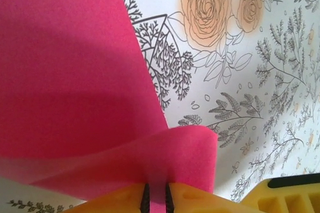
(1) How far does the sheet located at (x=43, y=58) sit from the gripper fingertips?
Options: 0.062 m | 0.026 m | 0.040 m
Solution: 0.062 m
